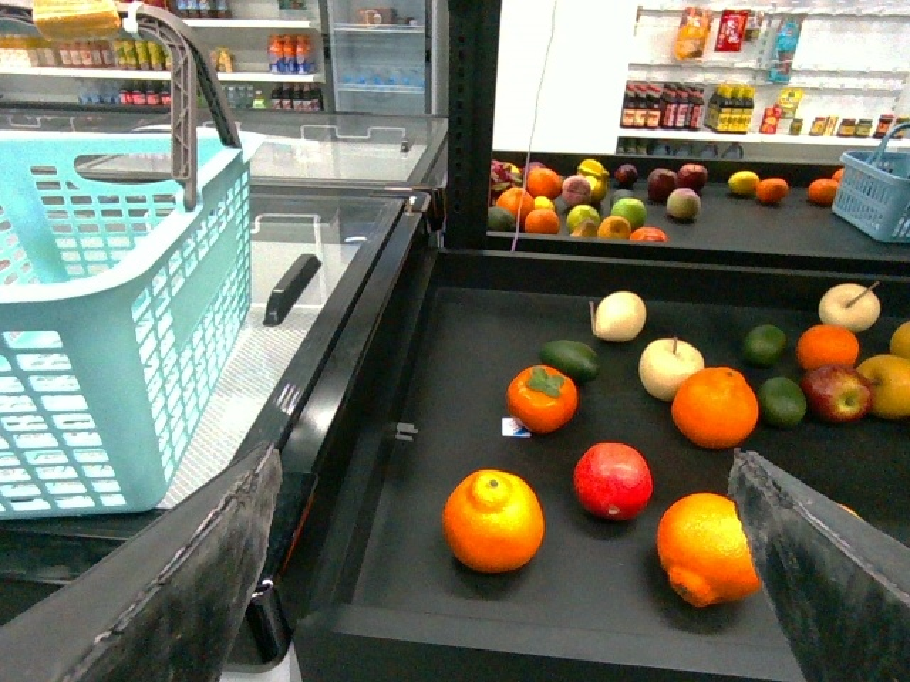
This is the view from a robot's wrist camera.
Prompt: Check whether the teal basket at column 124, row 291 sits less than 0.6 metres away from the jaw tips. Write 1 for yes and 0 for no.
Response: 1

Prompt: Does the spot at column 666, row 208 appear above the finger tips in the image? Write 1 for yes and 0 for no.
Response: 1

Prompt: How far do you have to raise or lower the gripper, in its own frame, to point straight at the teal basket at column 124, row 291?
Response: down: 0.051 metres

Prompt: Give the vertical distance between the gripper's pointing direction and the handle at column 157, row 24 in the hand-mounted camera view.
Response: up: 0.068 metres

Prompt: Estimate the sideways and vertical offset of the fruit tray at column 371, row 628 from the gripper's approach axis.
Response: left: 0.069 metres, down: 0.315 metres

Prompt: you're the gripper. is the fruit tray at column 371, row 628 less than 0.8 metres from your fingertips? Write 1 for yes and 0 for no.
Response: 1

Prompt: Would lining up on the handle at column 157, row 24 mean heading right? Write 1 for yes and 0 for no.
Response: 0

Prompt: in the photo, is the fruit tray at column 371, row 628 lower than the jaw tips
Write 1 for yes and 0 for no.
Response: 1

